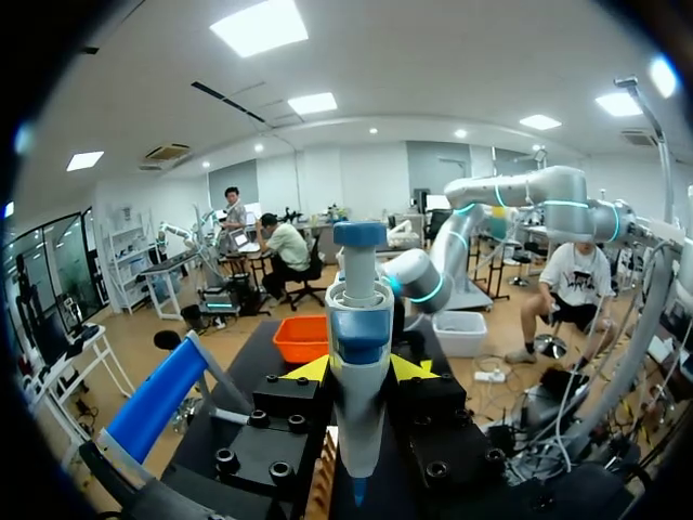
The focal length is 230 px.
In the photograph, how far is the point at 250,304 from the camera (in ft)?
8.756

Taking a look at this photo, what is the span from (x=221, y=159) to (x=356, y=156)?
317.2 centimetres

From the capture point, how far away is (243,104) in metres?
2.040

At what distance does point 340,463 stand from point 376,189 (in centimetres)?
532.5

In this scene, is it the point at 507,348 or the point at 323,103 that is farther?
the point at 323,103

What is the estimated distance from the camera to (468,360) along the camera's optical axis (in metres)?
1.570

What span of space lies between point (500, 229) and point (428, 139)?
3.427 meters

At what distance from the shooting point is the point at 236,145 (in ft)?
11.002

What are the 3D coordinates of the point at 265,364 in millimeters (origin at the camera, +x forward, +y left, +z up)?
(648, 291, -298)

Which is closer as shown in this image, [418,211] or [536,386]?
[536,386]

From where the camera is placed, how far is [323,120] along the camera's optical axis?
10.451 ft

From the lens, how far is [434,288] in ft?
1.797

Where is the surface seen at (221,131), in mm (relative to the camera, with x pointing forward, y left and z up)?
(2694, 2168, 2220)

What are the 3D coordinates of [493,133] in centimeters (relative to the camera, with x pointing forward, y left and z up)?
(349.1, -278.4, 281.1)

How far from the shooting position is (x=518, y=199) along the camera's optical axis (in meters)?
0.497

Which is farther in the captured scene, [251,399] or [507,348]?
[507,348]

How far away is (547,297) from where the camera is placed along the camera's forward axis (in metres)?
1.193

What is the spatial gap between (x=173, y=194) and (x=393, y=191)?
17.661 feet

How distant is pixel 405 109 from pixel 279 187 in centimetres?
350.4

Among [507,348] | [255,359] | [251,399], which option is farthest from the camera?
[507,348]

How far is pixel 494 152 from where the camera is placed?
14.888ft

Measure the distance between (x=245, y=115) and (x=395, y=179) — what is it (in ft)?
11.918

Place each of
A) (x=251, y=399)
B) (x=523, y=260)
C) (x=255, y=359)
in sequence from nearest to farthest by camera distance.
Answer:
(x=251, y=399) → (x=255, y=359) → (x=523, y=260)
